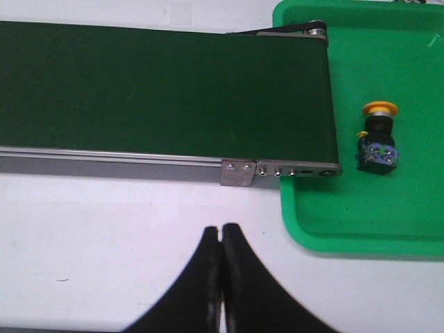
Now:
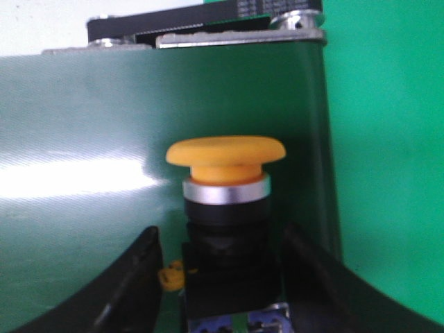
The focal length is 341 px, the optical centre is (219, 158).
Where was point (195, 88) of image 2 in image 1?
[270, 49]
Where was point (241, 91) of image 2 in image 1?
[289, 52]
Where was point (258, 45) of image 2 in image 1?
[298, 37]
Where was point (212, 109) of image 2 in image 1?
[276, 57]
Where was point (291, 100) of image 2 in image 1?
[312, 57]
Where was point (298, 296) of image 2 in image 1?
on the gripper
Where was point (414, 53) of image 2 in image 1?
[380, 73]
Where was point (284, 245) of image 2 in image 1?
on the gripper
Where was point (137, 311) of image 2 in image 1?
on the gripper
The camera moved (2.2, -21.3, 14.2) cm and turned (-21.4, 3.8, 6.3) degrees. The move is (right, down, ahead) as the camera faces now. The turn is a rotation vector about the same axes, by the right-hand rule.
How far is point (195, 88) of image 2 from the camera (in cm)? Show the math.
In image 1: (270, 49)
Lens distortion: small
With the camera's turn undone = (270, 49) rotated by (21.4, -3.8, -6.3) degrees = (233, -123)
Disparity in y = -123 - 88 = -211 px
Pixels from centre = -123 - 158 = -281 px
Depth = (focal length × move down - pixels from centre × move ahead) / disparity = (341 × (-21.3) - (-281) × 14.2) / (-211) = (-7263.3 - (-3990.2)) / (-211) = -3273.1 / (-211) = 15.5 cm
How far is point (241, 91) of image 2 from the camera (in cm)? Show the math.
In image 1: (289, 52)
Lens distortion: small
With the camera's turn undone = (289, 52) rotated by (21.4, -3.8, -6.3) degrees = (256, -120)
Disparity in y = -120 - 91 = -211 px
Pixels from centre = -120 - 158 = -278 px
Depth = (focal length × move down - pixels from centre × move ahead) / disparity = (341 × (-21.3) - (-278) × 14.2) / (-211) = (-7263.3 - (-3947.6)) / (-211) = -3315.7 / (-211) = 15.7 cm
